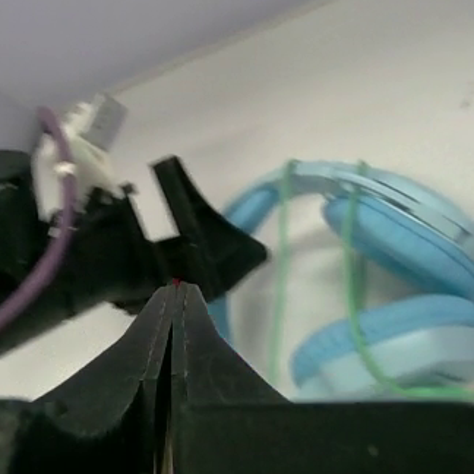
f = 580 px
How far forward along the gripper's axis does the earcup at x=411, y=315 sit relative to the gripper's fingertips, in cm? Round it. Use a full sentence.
The forward distance from the fingertips along the approach axis to the earcup at x=411, y=315 is 8 centimeters.

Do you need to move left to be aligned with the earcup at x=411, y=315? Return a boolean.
False

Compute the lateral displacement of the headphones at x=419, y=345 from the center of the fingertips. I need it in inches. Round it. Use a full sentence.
The left/right gap between the gripper fingers and the headphones at x=419, y=345 measures 5 inches right.

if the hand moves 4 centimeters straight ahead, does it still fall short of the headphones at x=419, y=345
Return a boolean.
True

